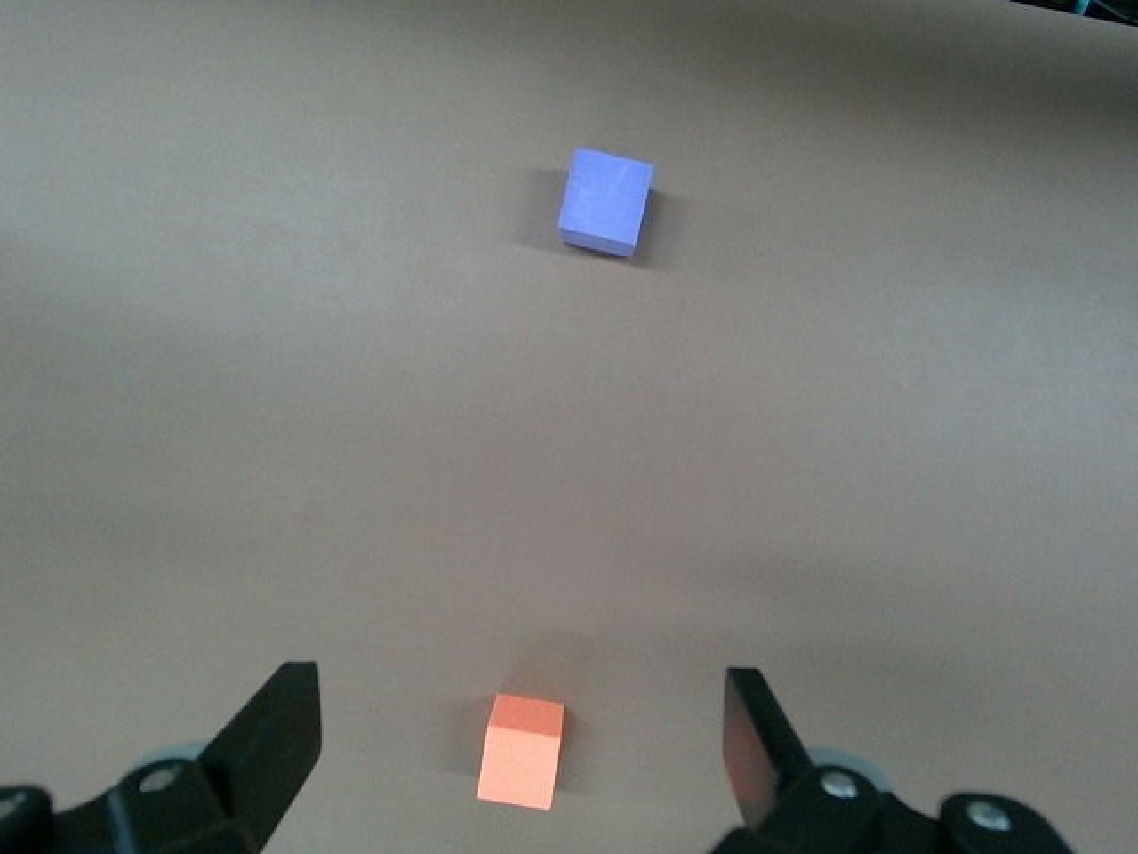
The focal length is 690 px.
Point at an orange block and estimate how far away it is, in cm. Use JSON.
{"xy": [523, 733], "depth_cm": 55.2}
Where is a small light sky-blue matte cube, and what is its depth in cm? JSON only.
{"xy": [607, 191], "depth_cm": 51.1}
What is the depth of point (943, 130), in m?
0.556
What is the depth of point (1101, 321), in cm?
56.8
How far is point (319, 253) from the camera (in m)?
0.572
